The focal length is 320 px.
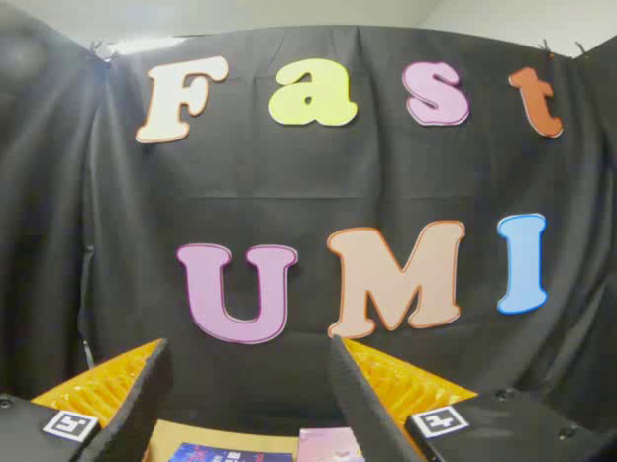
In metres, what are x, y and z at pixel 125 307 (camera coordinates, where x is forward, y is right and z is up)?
(0.784, -0.504, -0.255)

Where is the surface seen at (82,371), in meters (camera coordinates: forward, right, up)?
(0.695, -0.635, -0.492)

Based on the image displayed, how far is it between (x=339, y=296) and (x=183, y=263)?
407mm

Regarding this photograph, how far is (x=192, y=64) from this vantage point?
0.845m

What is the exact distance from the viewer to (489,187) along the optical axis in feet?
2.528

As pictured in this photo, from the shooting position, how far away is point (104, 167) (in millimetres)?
807

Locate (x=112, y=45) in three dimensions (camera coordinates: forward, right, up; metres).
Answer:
(0.939, -0.774, 0.884)

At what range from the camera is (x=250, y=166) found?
2.622ft

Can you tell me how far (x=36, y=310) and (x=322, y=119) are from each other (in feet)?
3.122

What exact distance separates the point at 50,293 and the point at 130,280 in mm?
239

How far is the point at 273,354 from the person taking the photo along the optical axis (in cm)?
76.9

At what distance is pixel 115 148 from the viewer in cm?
80.7

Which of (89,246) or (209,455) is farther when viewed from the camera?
(89,246)

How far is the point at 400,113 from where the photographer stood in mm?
801

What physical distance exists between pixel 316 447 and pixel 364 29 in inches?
51.13

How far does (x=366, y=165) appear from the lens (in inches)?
30.92

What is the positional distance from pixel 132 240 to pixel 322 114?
2.139 ft

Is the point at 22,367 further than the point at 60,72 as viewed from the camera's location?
No

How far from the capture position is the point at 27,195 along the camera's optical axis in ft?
1.953

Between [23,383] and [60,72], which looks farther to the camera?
[60,72]

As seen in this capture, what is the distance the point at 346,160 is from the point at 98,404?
0.782 metres
